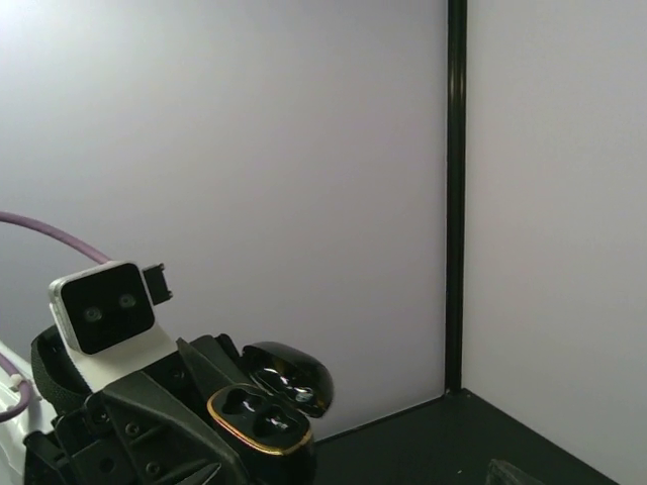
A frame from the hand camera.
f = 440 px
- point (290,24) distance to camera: 0.75 metres
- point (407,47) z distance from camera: 0.85 metres
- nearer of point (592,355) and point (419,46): point (592,355)
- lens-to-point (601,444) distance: 0.69 metres
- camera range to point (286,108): 0.77 metres
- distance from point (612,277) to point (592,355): 0.14 metres
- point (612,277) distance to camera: 0.64 metres
